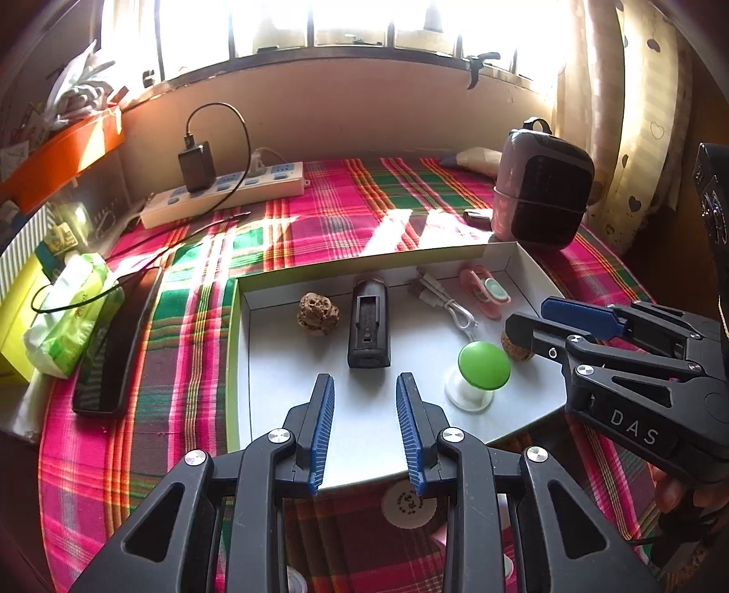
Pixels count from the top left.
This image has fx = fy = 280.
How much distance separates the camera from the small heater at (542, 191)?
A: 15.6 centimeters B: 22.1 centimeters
B
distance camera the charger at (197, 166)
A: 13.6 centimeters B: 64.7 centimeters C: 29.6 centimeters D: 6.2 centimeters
C
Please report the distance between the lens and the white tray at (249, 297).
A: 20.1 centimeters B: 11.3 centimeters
A
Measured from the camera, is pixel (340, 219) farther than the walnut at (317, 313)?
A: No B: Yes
B
